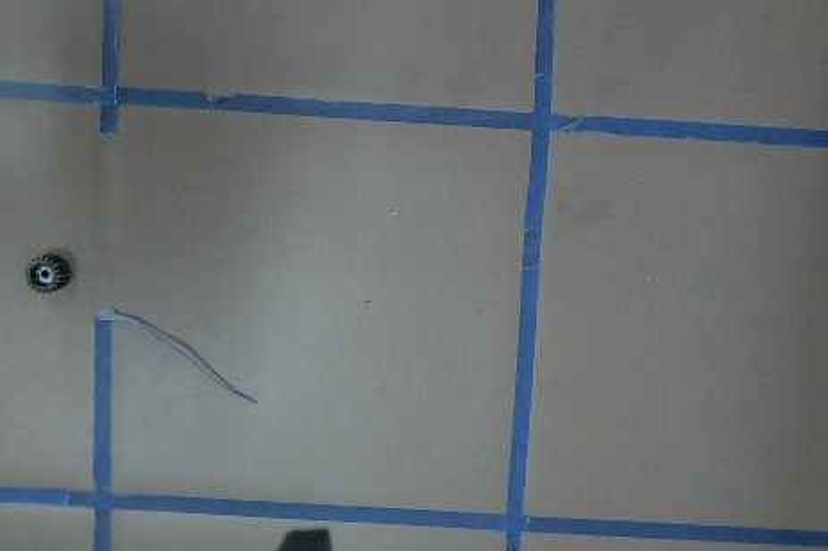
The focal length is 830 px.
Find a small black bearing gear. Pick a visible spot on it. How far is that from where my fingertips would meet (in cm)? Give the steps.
Where the fingertips would meet: pixel (581, 548), depth ≈ 16.0 cm
Small black bearing gear: pixel (47, 271), depth ≈ 47.3 cm
Ahead = object depth - fingertip depth = 47.3 - 16.0 = 31.3 cm
Right of the fingertips ≈ -28.5 cm
Down from the fingertips ≈ -4.1 cm
Total distance = sqrt(ahead^2 + right^2 + down^2) = sqrt(31.3^2 + (-28.5)^2 + (-4.1)^2) = 42.5 cm
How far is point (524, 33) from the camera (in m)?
0.468
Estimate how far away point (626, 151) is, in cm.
47.6
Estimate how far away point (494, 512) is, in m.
0.497
